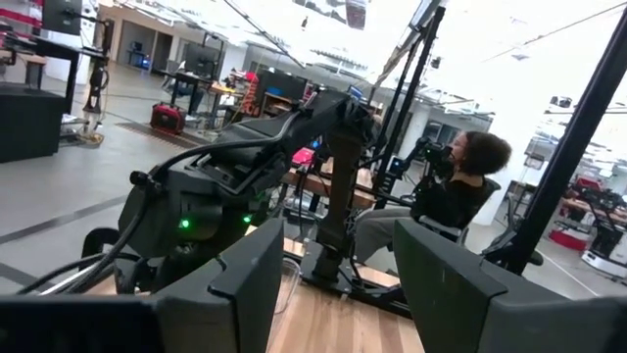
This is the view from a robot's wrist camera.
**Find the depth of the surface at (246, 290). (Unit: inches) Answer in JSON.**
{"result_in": 2.6}

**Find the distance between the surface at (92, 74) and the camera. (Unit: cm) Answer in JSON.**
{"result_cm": 381.2}

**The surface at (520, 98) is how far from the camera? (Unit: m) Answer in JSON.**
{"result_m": 4.427}

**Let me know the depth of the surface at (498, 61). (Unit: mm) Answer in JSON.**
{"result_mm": 4512}

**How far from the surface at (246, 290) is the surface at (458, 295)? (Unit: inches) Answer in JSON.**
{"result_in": 1.8}

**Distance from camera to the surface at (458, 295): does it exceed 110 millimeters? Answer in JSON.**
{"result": false}

